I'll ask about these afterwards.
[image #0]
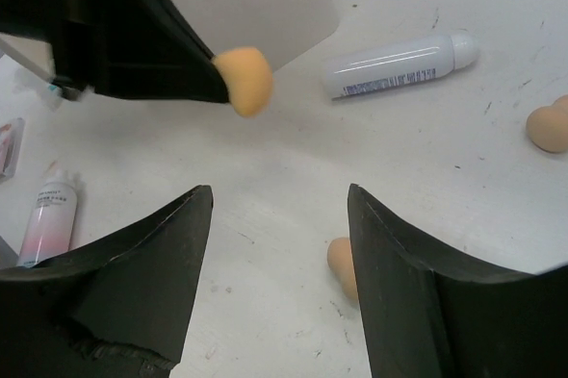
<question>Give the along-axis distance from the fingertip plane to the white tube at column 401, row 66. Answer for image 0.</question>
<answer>22.1 cm</answer>
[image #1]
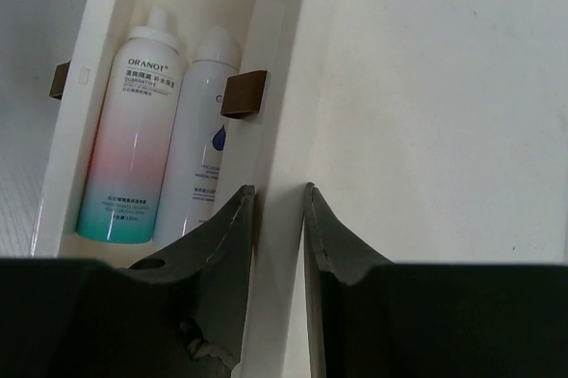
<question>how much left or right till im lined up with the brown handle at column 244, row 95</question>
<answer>1.8 cm to the left</answer>
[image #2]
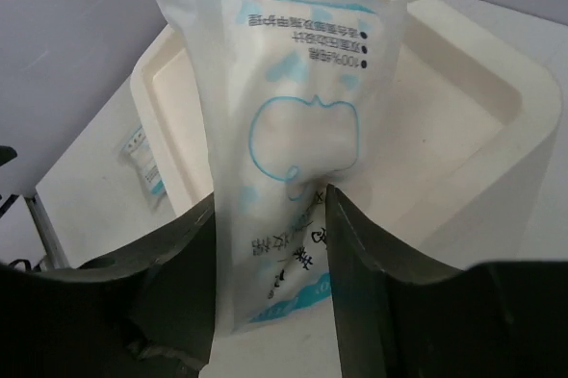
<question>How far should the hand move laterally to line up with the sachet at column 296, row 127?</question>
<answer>0.6 cm to the right</answer>
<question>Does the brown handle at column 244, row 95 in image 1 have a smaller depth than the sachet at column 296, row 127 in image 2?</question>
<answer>no</answer>
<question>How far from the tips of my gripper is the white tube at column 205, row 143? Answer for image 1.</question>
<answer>11.2 cm</answer>
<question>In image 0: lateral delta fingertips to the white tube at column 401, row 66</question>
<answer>11.0 cm to the right</answer>
